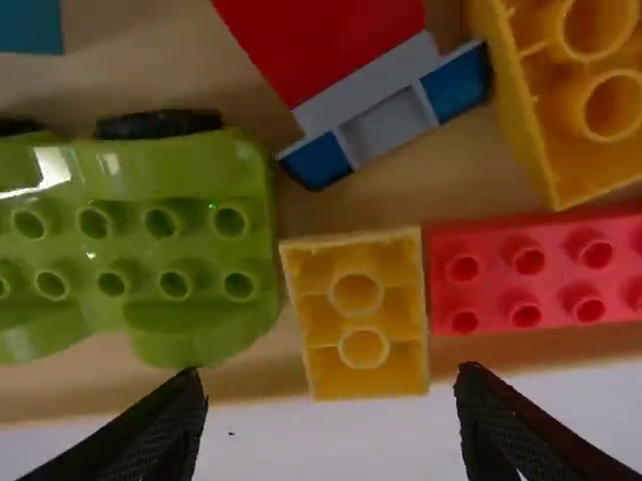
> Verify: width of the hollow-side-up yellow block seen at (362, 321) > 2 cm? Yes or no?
yes
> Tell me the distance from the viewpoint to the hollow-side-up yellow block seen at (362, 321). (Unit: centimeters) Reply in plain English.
In camera coordinates, the hollow-side-up yellow block seen at (362, 321) has a depth of 10 cm.
